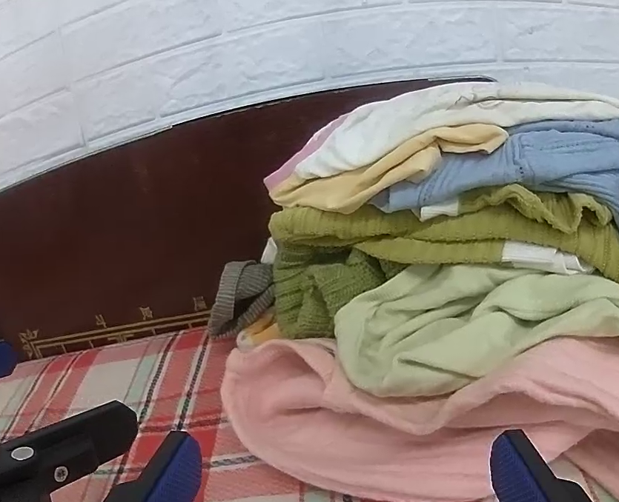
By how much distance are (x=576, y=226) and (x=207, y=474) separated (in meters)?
0.331

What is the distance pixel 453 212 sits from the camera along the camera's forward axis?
32.1 cm

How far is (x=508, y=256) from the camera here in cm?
29.7

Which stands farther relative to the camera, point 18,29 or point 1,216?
point 1,216

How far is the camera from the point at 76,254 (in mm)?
518

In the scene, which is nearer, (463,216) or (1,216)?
(463,216)

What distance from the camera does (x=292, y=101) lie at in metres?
0.449

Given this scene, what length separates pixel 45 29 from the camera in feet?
1.437

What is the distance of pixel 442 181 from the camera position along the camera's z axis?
317 mm

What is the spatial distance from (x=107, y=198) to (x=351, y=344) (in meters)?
0.339

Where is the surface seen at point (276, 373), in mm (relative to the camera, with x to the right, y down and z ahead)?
(-28, 99, 364)

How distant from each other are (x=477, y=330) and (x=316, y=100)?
285mm

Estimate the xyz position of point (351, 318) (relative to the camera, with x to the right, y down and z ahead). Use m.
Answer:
(0.032, 0.051, 0.342)

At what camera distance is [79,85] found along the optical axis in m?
0.466

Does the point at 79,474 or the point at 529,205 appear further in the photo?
the point at 529,205

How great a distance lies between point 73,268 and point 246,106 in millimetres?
294

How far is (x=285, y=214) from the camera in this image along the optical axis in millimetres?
386
